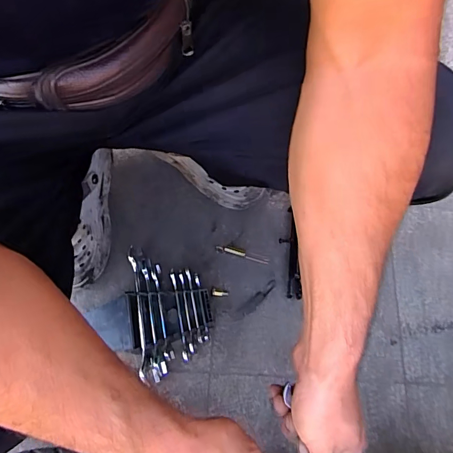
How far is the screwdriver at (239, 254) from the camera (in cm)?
68.2
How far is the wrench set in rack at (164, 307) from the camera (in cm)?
63.3
